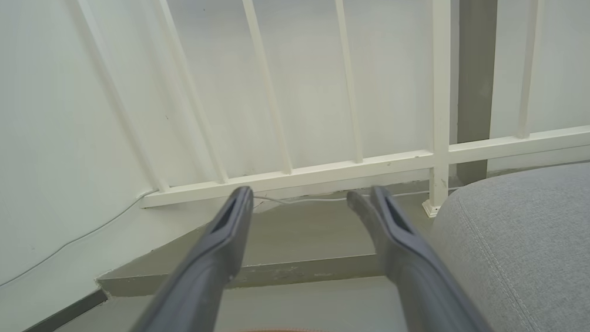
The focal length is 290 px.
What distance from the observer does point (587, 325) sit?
21.9 centimetres

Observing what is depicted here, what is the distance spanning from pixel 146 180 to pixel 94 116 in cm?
23.1

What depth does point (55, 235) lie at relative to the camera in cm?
76.9

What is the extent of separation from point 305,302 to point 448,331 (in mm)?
723

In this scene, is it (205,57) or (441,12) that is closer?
(441,12)

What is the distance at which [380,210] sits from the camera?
9.6 cm

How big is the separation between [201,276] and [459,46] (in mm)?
1027

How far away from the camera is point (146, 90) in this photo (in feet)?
2.756

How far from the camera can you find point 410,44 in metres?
0.882

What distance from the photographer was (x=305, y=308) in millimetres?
701

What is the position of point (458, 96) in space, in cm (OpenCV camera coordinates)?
(52.8, -22.4, 91.9)

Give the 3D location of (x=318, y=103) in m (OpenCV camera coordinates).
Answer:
(0.081, -0.213, 0.983)

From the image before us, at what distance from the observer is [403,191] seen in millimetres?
932

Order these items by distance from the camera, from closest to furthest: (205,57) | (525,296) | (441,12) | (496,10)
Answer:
1. (525,296)
2. (441,12)
3. (496,10)
4. (205,57)

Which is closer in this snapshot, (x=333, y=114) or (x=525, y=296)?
(x=525, y=296)

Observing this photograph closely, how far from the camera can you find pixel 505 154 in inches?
27.75

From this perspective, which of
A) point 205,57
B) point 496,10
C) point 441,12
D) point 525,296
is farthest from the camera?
point 205,57

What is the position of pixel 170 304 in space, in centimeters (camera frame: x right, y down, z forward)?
(-2.8, 3.1, 6.4)

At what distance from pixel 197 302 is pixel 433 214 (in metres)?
0.834

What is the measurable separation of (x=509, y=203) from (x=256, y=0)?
0.853 m

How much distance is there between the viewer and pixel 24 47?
2.163 feet

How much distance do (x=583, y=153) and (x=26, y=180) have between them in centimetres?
156.7

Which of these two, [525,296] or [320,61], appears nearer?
[525,296]
